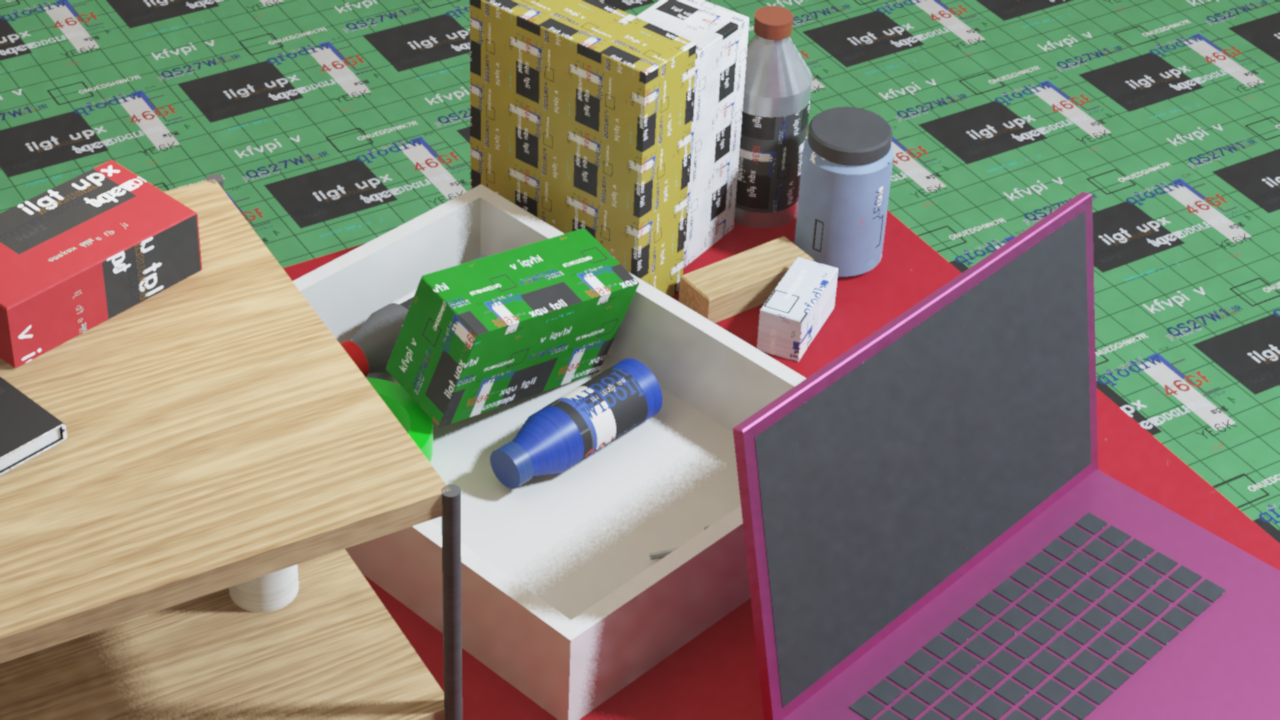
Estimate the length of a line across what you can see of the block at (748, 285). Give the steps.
True size ≈ 4.2 cm
Opposite edges: (736, 255), (756, 305)
Size in pixels = √((756 - 736)² + (305 - 255)²) = 54 px
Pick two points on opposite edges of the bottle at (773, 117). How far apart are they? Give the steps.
True size ≈ 5.2 cm
Opposite edges: (742, 115), (807, 120)
Size in pixels = √((807 - 742)² + (120 - 115)²) = 65 px
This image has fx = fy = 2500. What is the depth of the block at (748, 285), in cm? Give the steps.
Depth = focal length · true size / size in pixels = 2500 · 4.2 / 54 = 194.4 cm
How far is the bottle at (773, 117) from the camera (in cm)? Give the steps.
Depth = focal length · true size / size in pixels = 2500 · 5.2 / 65 = 200.0 cm
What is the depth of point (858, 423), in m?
1.529
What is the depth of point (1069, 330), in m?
1.683
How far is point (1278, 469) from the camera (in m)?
3.276
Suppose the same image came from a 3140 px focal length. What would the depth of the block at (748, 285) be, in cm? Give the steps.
Depth = focal length · true size / size in pixels = 3140 · 4.2 / 54 = 244.2 cm
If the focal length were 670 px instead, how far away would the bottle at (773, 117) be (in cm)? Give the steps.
Depth = focal length · true size / size in pixels = 670 · 5.2 / 65 = 53.6 cm
